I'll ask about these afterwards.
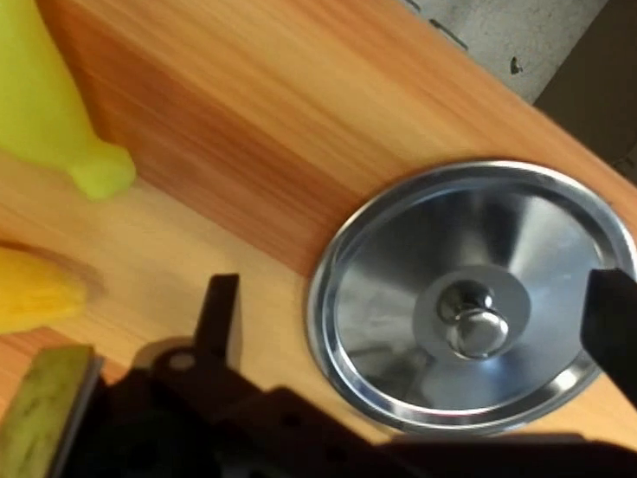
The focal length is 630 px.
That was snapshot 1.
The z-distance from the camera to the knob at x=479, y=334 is 7.9 in.
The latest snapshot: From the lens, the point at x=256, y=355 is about 8.2 in away.
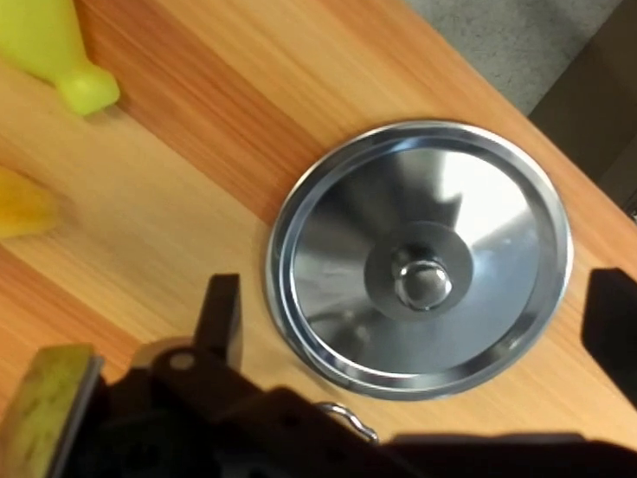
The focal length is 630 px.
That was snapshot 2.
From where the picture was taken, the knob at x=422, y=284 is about 8.4 in away.
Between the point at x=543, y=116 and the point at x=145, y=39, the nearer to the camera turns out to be the point at x=145, y=39.
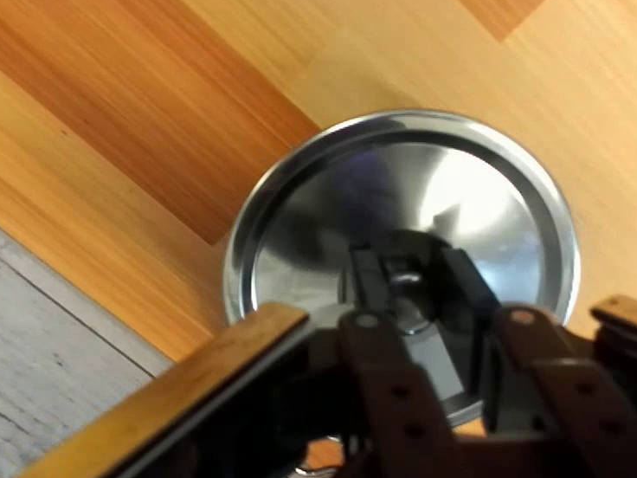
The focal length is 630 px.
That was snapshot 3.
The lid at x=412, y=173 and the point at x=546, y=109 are 2.8 in apart.
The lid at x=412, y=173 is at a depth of 6.8 in.
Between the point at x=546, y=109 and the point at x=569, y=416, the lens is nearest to the point at x=569, y=416.
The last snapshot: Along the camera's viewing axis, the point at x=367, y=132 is 6.7 in out.
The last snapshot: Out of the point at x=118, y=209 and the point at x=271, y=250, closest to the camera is the point at x=271, y=250.
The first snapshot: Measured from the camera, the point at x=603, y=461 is 3.6 in away.
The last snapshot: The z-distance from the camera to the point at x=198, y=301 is 9.8 in.
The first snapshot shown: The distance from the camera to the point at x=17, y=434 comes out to 3.6 in.
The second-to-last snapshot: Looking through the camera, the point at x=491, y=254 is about 8.4 in away.
